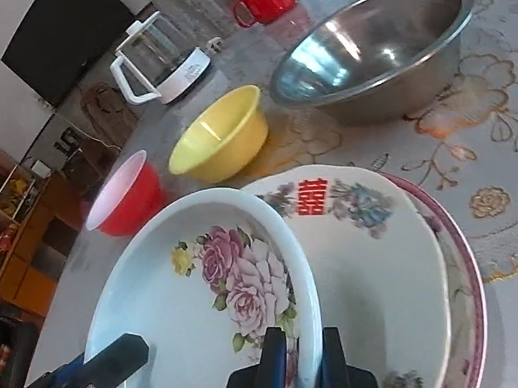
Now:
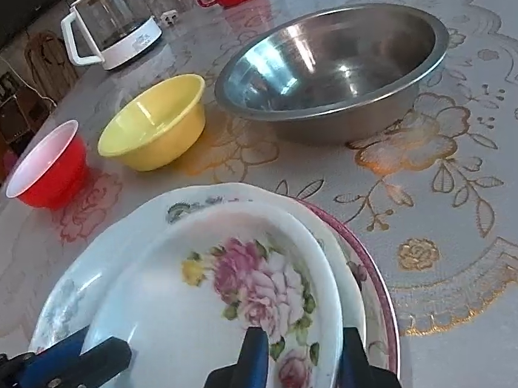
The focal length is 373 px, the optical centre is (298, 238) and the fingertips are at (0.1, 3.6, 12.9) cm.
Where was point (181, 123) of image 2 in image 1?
[244, 130]
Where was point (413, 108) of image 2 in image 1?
[459, 72]
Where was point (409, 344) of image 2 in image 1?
[494, 288]
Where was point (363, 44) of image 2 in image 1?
[400, 24]
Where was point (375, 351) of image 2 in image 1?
[461, 298]
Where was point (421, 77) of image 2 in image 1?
[453, 37]
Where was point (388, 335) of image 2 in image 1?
[471, 282]
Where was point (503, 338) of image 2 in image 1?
out of view
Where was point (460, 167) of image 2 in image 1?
[515, 114]
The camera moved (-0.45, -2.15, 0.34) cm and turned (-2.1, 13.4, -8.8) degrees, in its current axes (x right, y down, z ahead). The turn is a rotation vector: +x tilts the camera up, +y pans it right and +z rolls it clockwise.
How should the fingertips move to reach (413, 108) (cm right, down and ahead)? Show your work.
In image 1: (459, 72)
Lens distortion: too large to triangulate
Estimated depth ≈ 25.3 cm
Right of the camera ≈ 8.4 cm
Down from the camera ≈ -9.5 cm
From the fingertips = (right, down, depth) − fingertips = (8.4, -9.5, 25.3) − (0.1, 3.6, 12.9) = (8.3, -13.1, 12.4) cm
If I closed now, would that point be between the fingertips? no
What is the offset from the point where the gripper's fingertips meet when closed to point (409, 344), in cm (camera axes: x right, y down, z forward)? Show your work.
In image 1: (494, 288)
Lens distortion: significant, but it mostly cancels in the depth
With the camera's turn undone = (494, 288) rotated by (2.1, -13.4, 8.8) degrees = (385, 291)
Shift in y = 291 − 344 = -53 px
Pixels from centre = 291 − 238 = 53 px
Depth = (focal length × move down − pixels from centre × move ahead) ÷ shift = (373 × (-2.15) − 53 × 0.34) ÷ (-53) = (-801.95 − 18.02) ÷ (-53) = -819.97 ÷ (-53) = 15.5 cm
Right of the camera ≈ 4.9 cm
Down from the camera ≈ 4.7 cm
From the fingertips = (right, down, depth) − fingertips = (4.9, 4.7, 15.5) − (0.1, 3.6, 12.9) = (4.8, 1.1, 2.6) cm
If I closed now, would that point be between the fingertips? no
